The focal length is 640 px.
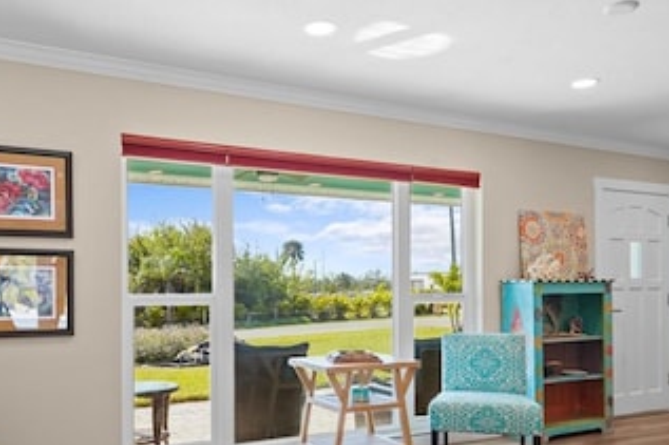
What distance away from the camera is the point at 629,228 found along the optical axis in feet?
18.8

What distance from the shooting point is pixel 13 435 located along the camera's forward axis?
10.2ft

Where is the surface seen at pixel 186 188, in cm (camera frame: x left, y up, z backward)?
(88, 19, -380)

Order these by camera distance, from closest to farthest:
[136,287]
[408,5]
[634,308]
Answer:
1. [408,5]
2. [136,287]
3. [634,308]

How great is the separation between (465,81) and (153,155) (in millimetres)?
1915

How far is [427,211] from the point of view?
185 inches

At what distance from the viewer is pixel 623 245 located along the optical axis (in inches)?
224

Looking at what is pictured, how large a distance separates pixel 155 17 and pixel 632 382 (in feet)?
16.2

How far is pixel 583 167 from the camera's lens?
18.1ft

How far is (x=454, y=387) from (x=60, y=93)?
9.79 feet

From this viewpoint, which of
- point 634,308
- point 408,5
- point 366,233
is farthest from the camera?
point 634,308

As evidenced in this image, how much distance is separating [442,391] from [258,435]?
4.39 ft

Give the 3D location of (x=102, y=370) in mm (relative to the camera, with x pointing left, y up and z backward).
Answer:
(1274, -815, -3368)

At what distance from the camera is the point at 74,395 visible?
3277 millimetres

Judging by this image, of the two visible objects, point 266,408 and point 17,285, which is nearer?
point 17,285

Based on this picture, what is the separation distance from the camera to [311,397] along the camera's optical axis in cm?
379

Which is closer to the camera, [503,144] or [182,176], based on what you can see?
[182,176]

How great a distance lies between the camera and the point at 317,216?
4.25 m

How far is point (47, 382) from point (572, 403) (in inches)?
153

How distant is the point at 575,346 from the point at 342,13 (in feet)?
11.6

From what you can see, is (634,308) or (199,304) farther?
(634,308)

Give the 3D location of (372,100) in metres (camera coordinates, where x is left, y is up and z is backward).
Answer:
(-0.25, 0.79, -4.36)

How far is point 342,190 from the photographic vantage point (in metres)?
4.34
